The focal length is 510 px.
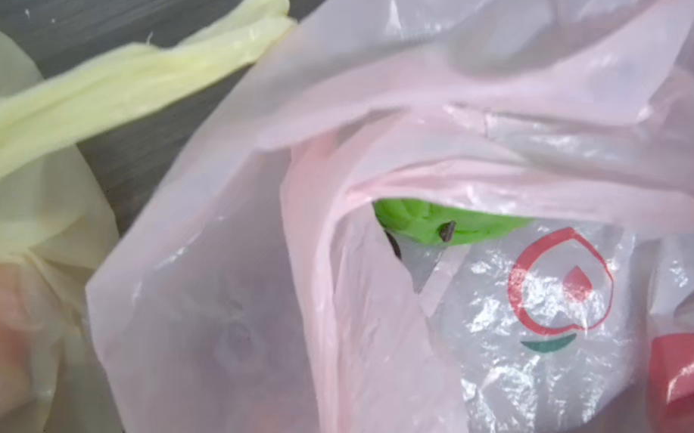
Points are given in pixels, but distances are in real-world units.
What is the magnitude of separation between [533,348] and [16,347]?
0.621 feet

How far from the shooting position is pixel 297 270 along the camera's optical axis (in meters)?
0.096

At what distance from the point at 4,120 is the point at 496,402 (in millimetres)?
191

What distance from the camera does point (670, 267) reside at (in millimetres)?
208

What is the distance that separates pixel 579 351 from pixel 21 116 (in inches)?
8.19

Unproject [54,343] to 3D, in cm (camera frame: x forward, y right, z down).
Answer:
(17.5, -10.3, 4.2)

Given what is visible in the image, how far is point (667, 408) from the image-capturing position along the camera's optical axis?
0.203 meters

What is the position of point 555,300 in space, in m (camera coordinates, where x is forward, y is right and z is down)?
(0.204, 0.083, 0.031)

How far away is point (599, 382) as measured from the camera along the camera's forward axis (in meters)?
0.208

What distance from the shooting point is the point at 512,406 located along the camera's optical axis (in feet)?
0.677

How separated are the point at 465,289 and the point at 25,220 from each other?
157mm

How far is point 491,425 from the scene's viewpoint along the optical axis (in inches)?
8.07

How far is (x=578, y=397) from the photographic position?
0.208 metres

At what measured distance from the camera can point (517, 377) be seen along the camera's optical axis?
0.206 metres

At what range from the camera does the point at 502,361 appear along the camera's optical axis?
0.671 ft

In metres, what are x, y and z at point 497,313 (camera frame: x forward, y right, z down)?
(0.202, 0.060, 0.036)
